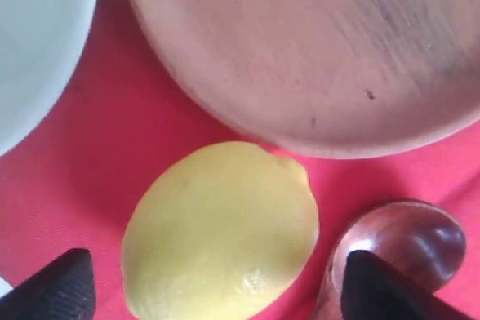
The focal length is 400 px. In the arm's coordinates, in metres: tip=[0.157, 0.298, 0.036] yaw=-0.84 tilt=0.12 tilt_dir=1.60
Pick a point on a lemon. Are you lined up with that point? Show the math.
Lemon: pixel (220, 235)
Where the gripper would land: (222, 278)
Gap right in the image ~ -0.001 m
Gap up in the image ~ 0.014 m
Image right, in the arm's axes = (cos(yaw), sin(yaw)) = (cos(-0.84), sin(-0.84)) = (0.667, -0.745)
Image up, in the arm's axes = (-sin(yaw), cos(yaw)) = (0.745, 0.667)
Move = gap right * image right + gap up * image up = -0.001 * (0.667, -0.745) + 0.014 * (0.745, 0.667) = (0.010, 0.010) m
Target = tip + move = (0.157, 0.298) + (0.010, 0.010) = (0.167, 0.308) m
Distance to move = sqrt(0.010**2 + 0.010**2) = 0.014 m
Lined up (within 0.02 m)? 0.014 < 0.02, so yes
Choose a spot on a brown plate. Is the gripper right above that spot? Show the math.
Brown plate: pixel (308, 60)
Where the gripper would land: (222, 278)
Gap right in the image ~ 0.026 m
Gap up in the image ~ 0.062 m
Image right, in the arm's axes = (cos(yaw), sin(yaw)) = (cos(-0.84), sin(-0.84)) = (0.667, -0.745)
Image up, in the arm's axes = (-sin(yaw), cos(yaw)) = (0.745, 0.667)
Move = gap right * image right + gap up * image up = 0.026 * (0.667, -0.745) + 0.062 * (0.745, 0.667) = (0.064, 0.022) m
Target = tip + move = (0.157, 0.298) + (0.064, 0.022) = (0.221, 0.320) m
Distance to move = sqrt(0.064**2 + 0.022**2) = 0.068 m
Lined up (within 0.02 m)? 0.068 >= 0.02, so no
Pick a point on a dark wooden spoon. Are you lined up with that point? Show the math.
Dark wooden spoon: pixel (397, 247)
Where the gripper would land: (222, 278)
Gap right in the image ~ 0.062 m
Gap up in the image ~ -0.002 m
Image right, in the arm's axes = (cos(yaw), sin(yaw)) = (cos(-0.84), sin(-0.84)) = (0.667, -0.745)
Image up, in the arm's axes = (-sin(yaw), cos(yaw)) = (0.745, 0.667)
Move = gap right * image right + gap up * image up = 0.062 * (0.667, -0.745) + (-0.002) * (0.745, 0.667) = (0.040, -0.048) m
Target = tip + move = (0.157, 0.298) + (0.040, -0.048) = (0.197, 0.250) m
Distance to move = sqrt(0.040**2 + (-0.048)**2) = 0.062 m
Lined up (within 0.02 m)? 0.062 >= 0.02, so no
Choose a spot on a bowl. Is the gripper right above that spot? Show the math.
Bowl: pixel (6, 67)
Where the gripper would land: (222, 278)
Gap right in the image ~ -0.083 m
Gap up in the image ~ 0.057 m
Image right, in the arm's axes = (cos(yaw), sin(yaw)) = (cos(-0.84), sin(-0.84)) = (0.667, -0.745)
Image up, in the arm's axes = (-sin(yaw), cos(yaw)) = (0.745, 0.667)
Move = gap right * image right + gap up * image up = -0.083 * (0.667, -0.745) + 0.057 * (0.745, 0.667) = (-0.013, 0.100) m
Target = tip + move = (0.157, 0.298) + (-0.013, 0.100) = (0.144, 0.398) m
Distance to move = sqrt((-0.013)**2 + 0.100**2) = 0.101 m
Lined up (within 0.02 m)? 0.101 >= 0.02, so no
